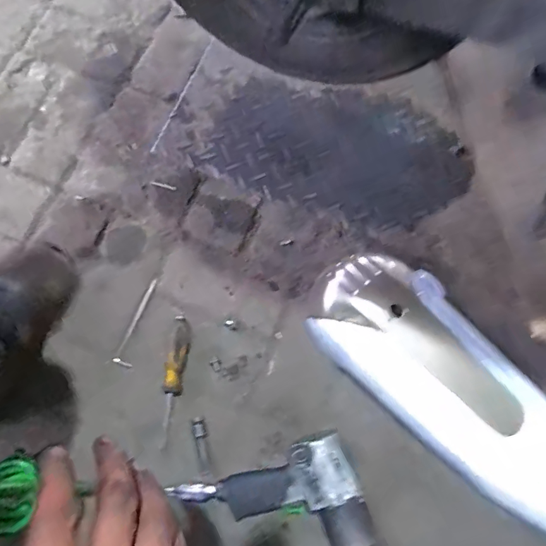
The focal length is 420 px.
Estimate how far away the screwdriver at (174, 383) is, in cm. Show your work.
Edges: (184, 317), (161, 448)
True size parallel to the image plane: about 19.7 cm
Size in pixels = sqrt((184 - 161)^2 + (448 - 317)^2) = 133 px
Distance = focal length * true size / size in pixels = 420 * 19.7 / 133 = 62.2 cm
